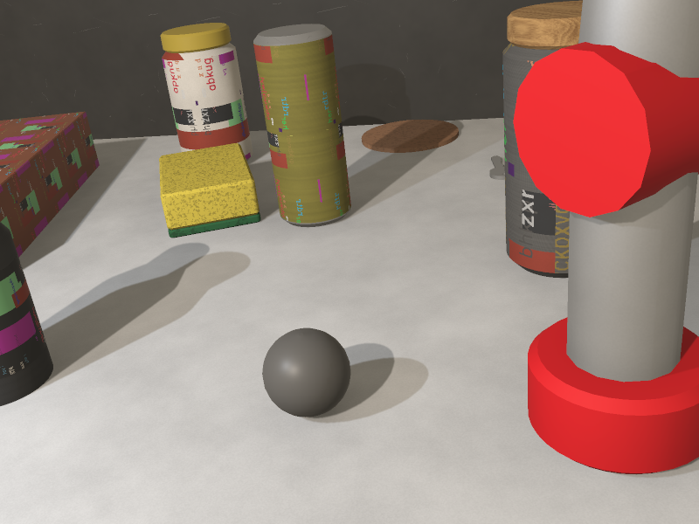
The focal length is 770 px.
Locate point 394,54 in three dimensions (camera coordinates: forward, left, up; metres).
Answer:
(0.979, -0.057, 0.264)

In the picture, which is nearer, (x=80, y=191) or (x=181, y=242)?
(x=181, y=242)

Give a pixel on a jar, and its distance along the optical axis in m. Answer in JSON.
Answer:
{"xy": [205, 87], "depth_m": 0.650}

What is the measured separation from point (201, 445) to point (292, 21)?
0.75m

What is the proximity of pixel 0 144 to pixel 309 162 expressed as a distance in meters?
0.29

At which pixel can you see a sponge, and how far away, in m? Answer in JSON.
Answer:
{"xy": [207, 190], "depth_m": 0.551}

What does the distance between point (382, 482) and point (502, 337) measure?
119 mm

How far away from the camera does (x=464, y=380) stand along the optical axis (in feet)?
1.19

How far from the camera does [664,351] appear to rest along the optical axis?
28.8cm

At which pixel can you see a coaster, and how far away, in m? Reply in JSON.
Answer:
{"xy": [410, 135], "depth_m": 0.714}

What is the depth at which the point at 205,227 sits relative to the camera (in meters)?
0.56

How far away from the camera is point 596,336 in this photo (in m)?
0.29

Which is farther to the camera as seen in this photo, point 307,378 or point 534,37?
point 534,37

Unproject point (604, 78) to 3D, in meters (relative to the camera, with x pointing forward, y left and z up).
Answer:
(0.237, -0.079, 0.057)

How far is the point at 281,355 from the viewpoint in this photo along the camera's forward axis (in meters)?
0.33

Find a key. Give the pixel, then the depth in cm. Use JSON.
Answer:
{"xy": [497, 168], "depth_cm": 61.1}

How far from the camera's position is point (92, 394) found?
386mm

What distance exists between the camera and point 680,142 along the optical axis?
0.24 m

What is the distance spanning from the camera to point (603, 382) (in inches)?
11.54

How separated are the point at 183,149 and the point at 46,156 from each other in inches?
4.60

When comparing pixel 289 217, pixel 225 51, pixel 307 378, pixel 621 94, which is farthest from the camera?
pixel 225 51
